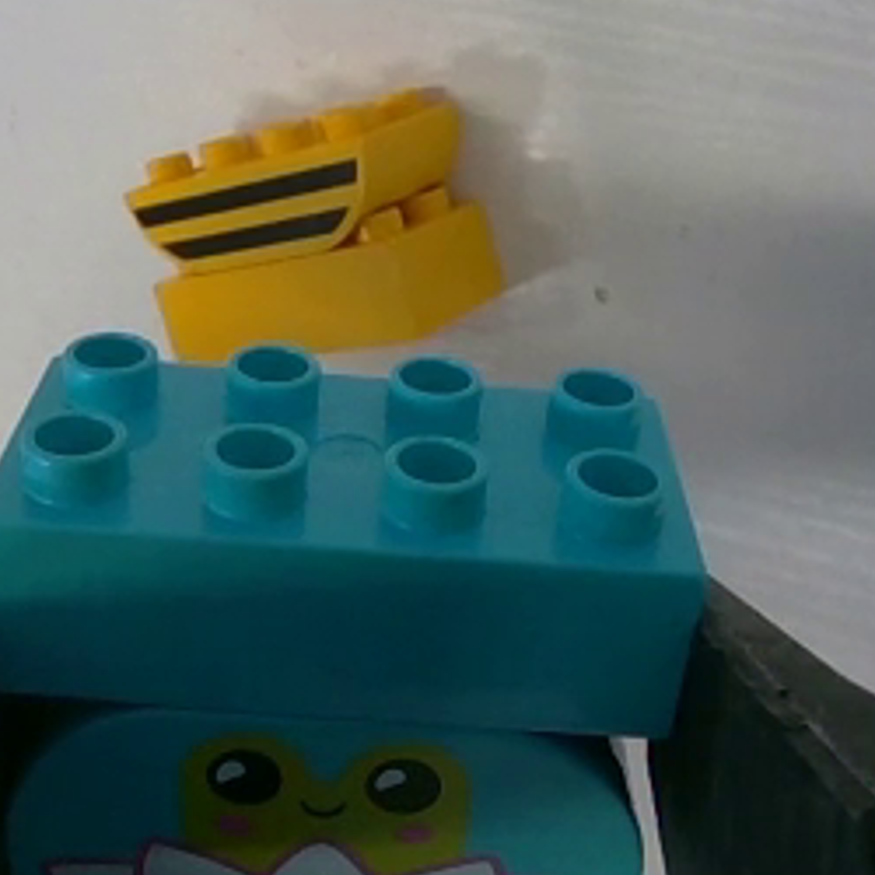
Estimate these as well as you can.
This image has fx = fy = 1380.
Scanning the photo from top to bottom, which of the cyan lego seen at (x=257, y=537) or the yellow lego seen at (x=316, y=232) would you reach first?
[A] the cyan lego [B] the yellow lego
[B] the yellow lego
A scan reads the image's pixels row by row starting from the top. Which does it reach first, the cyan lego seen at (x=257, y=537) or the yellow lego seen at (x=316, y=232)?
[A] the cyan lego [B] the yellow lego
[B] the yellow lego
